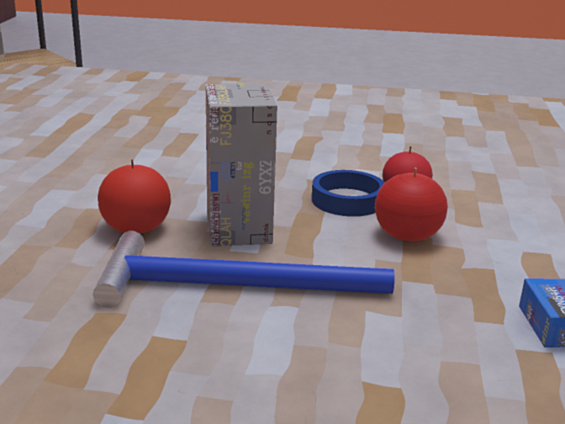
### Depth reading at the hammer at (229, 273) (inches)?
28.3

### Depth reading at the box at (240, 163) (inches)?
30.3

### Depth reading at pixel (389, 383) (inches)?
23.8

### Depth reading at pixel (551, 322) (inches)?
25.5

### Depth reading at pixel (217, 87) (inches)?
31.6

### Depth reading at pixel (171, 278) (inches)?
28.4

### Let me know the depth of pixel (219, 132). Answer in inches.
29.6

